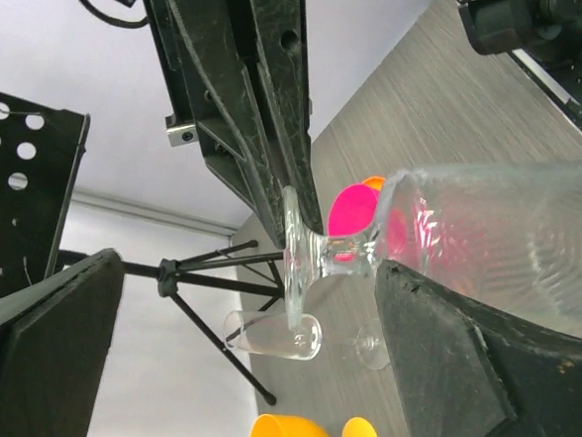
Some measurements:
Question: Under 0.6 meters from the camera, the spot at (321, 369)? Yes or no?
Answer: No

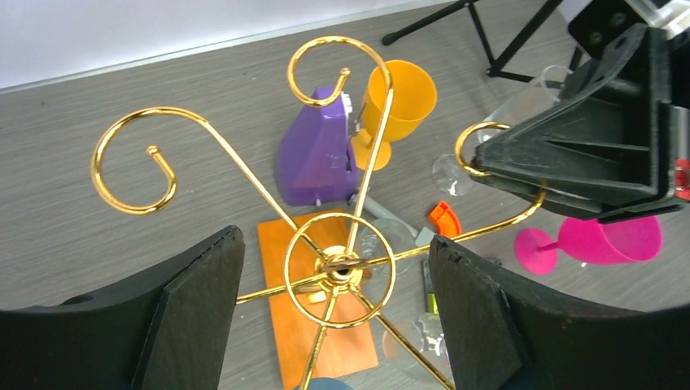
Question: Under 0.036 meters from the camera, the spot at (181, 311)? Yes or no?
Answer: No

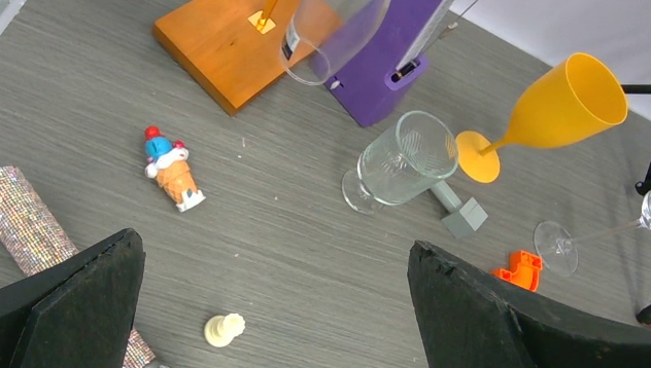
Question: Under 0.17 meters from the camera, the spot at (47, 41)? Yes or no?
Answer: No

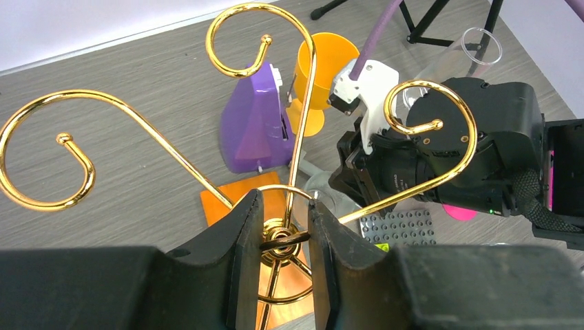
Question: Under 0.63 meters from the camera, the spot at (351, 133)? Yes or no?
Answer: Yes

